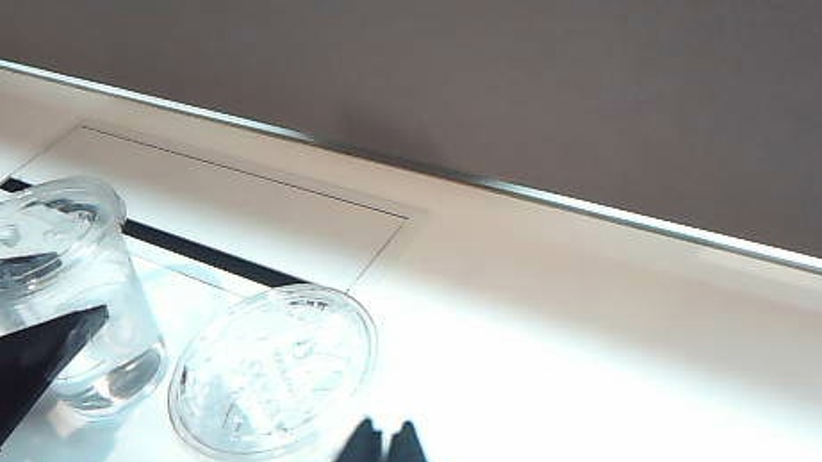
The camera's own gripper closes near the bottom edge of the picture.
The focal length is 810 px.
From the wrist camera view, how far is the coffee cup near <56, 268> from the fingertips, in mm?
407 mm

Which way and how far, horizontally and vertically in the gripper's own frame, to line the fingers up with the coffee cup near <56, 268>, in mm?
219 mm to the left and 208 mm down

